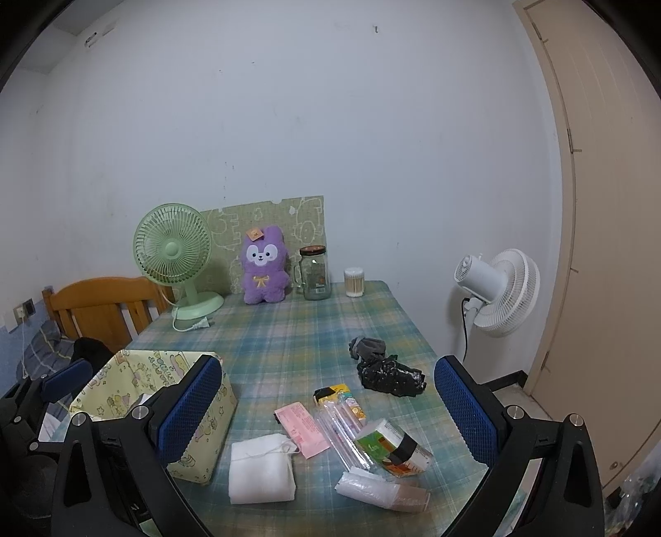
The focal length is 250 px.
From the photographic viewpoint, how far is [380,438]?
202 millimetres

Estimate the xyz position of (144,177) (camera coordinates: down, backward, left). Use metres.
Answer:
(-0.368, -0.646, 0.630)

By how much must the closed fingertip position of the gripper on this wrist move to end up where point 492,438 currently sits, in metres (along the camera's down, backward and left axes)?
(0.012, 0.073, -0.050)

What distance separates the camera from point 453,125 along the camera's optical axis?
2.159 ft

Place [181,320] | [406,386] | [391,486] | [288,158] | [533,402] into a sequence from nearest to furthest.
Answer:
[391,486]
[406,386]
[181,320]
[288,158]
[533,402]

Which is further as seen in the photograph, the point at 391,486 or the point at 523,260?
the point at 523,260

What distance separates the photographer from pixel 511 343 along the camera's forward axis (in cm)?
98.4

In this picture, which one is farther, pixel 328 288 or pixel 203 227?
pixel 328 288

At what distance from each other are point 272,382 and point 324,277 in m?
0.363

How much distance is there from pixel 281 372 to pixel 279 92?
764mm

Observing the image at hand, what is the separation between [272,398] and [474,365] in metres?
1.026

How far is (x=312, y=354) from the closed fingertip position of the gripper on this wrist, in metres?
0.348

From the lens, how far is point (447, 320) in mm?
895

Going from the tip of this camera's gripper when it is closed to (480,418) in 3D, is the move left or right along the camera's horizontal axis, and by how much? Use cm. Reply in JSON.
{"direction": "right", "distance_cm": 5.0}

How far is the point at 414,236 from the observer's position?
0.782m

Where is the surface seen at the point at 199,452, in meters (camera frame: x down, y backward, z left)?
(0.180, -0.203, 0.138)

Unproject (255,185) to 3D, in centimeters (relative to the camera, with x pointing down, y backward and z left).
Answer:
(-29.7, -70.2, 21.7)

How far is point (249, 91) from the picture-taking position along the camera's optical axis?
592 mm

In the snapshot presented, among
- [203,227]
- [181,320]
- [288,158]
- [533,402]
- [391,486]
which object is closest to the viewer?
[391,486]

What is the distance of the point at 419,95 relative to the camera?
62.0 centimetres

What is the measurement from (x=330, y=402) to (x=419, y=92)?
0.890m

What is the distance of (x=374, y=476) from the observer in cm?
20.7

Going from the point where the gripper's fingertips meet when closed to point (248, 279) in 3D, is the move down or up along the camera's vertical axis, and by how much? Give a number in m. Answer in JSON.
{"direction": "up", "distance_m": 0.053}

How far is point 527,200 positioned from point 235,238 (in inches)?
43.64

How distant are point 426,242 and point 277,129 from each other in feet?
1.956

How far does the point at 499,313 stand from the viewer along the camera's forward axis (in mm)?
616

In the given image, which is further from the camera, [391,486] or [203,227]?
[203,227]
